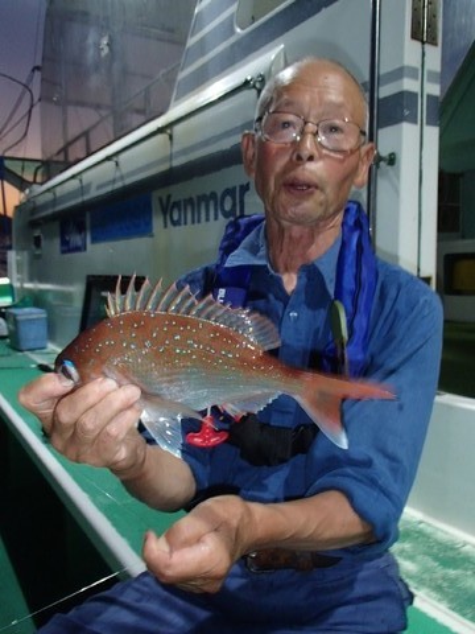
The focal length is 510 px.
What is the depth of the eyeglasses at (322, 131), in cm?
70.2
